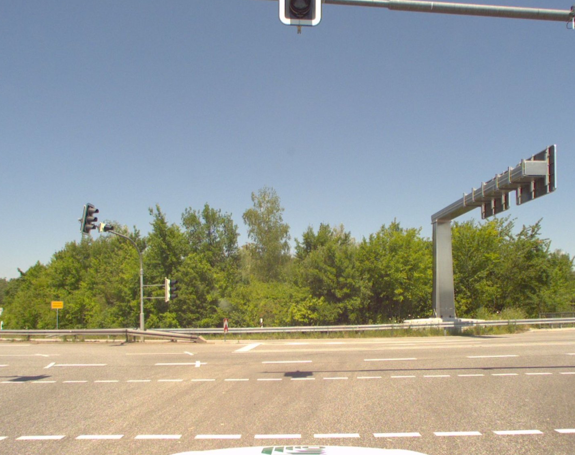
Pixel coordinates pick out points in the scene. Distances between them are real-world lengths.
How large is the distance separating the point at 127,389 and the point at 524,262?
3244cm

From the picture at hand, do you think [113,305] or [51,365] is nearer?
[51,365]

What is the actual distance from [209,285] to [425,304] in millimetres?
17876

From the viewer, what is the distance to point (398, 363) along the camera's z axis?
964cm

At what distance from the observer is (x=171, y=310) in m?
29.5

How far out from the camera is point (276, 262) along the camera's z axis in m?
37.9

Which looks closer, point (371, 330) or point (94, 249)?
point (371, 330)

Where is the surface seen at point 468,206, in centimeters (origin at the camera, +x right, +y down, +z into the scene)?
(1041, -111, 2314)

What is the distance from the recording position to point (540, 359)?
32.3ft

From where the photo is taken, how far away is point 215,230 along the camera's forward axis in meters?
36.2

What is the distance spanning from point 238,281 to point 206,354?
18.6 meters

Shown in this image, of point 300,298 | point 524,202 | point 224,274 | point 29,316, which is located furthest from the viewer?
point 29,316

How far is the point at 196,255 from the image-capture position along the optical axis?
31212 mm

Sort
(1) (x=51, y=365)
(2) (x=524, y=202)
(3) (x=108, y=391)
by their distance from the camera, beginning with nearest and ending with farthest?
(3) (x=108, y=391)
(1) (x=51, y=365)
(2) (x=524, y=202)

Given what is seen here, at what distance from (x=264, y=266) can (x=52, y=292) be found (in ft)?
70.8

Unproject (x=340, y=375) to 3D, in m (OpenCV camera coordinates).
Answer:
(1.15, 3.12, 8.03)

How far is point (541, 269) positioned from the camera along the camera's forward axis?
31.4 metres

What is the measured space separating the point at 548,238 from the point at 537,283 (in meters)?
6.02

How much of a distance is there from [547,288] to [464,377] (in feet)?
113

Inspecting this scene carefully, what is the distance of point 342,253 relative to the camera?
28837mm

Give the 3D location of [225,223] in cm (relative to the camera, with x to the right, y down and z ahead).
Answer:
(-561, -24, 3642)

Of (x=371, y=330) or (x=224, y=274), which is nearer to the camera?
(x=371, y=330)

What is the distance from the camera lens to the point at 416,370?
27.5 feet
